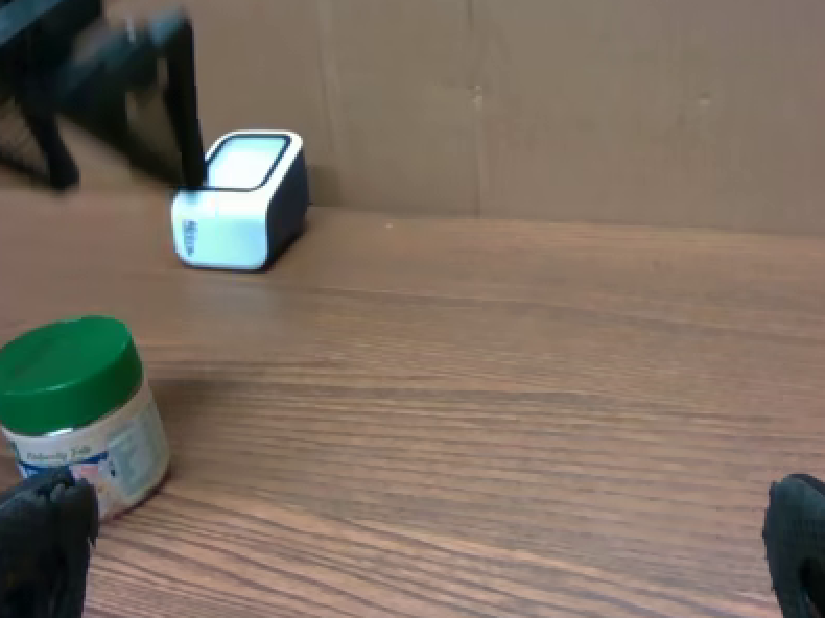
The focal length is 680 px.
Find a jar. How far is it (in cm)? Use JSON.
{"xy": [65, 385], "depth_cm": 29.7}
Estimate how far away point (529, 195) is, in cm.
63.4
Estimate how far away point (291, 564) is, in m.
0.305
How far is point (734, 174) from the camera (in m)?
0.570
